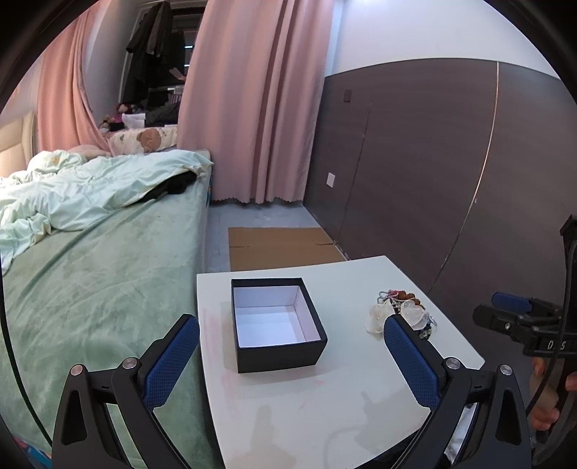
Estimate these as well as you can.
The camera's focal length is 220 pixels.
How far off is pixel (x=109, y=323) from whoever took this picture? Reply in plain English.

Looks like 237 millimetres.

Determine whether pixel (x=388, y=285) is positioned at a distance of less than 1000 millimetres from the camera. Return a boolean.

True

What's the depth of pixel (x=344, y=180) in this frame? Reply in plain English.

1306 millimetres.

